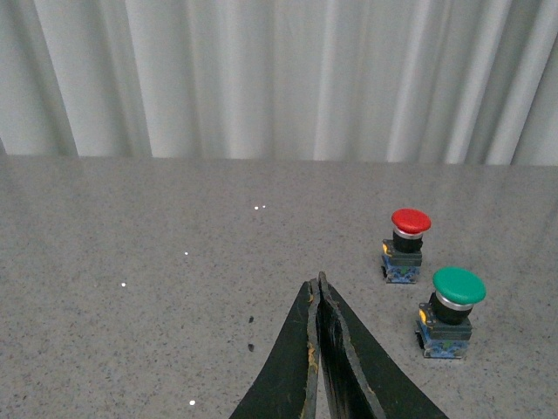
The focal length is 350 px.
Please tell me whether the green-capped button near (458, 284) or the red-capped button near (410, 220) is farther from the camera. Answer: The red-capped button.
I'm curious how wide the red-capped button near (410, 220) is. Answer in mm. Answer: 36 millimetres.
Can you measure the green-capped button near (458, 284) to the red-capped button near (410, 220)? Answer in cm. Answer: 9 centimetres.
